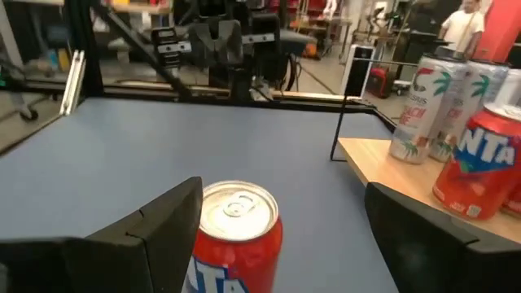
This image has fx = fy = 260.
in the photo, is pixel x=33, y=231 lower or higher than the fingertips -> In the photo, pixel x=33, y=231 appears lower than the fingertips.
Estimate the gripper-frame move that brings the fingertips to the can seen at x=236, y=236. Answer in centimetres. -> Looks like 2.6 centimetres to the left, 4.2 centimetres down and 2.4 centimetres forward.
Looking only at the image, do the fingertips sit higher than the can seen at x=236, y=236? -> Yes.
